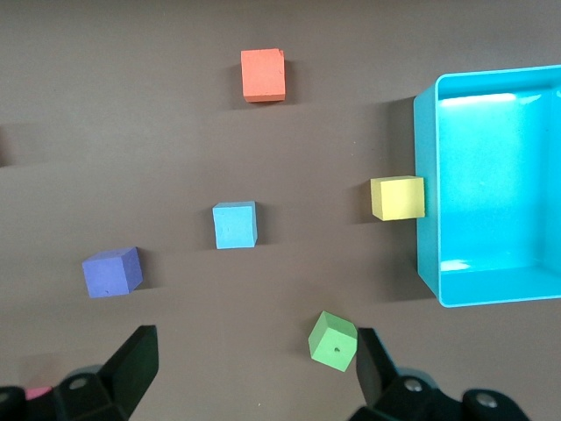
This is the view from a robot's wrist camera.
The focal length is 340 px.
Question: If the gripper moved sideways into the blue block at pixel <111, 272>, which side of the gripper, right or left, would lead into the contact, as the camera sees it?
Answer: Left

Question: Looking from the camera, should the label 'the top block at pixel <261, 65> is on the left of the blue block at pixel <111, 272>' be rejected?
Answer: Yes

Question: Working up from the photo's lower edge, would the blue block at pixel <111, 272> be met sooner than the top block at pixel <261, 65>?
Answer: Yes

